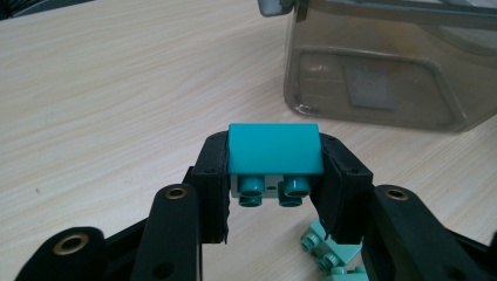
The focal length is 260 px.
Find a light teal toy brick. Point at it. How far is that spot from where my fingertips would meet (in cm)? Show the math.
Where the fingertips would meet: pixel (270, 157), depth ≈ 11.4 cm
Light teal toy brick: pixel (274, 160), depth ≈ 9.0 cm
Forward = object depth − fingertip depth = 9.0 − 11.4 = -2.4 cm
Right of the fingertips ≈ 0.0 cm
Down from the fingertips ≈ 0.0 cm
Distance = √(forward² + right² + down²) = √((-2.4)² + 0.0² + 0.0²) = 2.4 cm
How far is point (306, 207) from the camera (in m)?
0.210
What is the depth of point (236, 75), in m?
0.300
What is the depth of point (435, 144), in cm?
25.3
